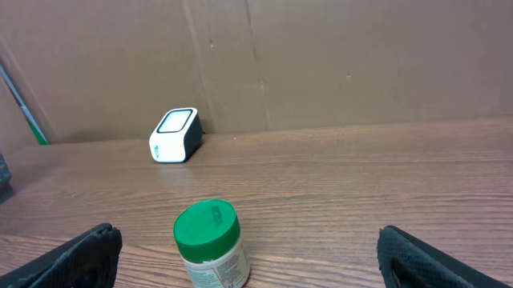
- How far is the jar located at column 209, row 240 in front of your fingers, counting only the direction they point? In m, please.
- 0.108m from the fingertips.
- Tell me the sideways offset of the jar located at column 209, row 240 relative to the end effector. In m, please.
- Something like 0.042m left.
